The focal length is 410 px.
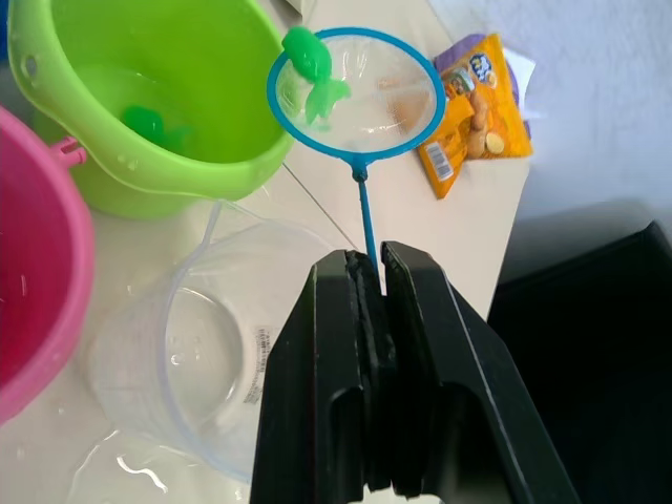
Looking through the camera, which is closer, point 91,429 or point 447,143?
point 91,429

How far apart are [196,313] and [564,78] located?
2.082ft

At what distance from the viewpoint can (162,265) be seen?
8.57 inches

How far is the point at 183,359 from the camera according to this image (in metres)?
0.211

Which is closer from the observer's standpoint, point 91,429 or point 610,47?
point 91,429

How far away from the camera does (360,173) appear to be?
0.167 meters

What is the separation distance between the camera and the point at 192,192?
0.160 meters

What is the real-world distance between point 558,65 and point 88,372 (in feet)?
2.267

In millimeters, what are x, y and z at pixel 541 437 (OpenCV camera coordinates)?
(28, 26, 56)

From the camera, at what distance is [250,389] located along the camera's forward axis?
0.228 m

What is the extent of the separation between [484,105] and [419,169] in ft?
0.283

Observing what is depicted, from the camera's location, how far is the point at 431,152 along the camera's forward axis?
1.329ft

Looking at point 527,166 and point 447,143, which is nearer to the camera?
point 447,143

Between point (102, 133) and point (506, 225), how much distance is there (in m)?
0.487

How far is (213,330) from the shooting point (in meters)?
0.226

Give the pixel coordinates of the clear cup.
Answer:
[210, 347]

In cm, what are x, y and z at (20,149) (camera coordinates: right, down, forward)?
(-9.2, -2.9, 11.8)

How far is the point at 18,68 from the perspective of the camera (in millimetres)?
132

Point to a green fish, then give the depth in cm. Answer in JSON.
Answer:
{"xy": [315, 75], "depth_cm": 17.1}
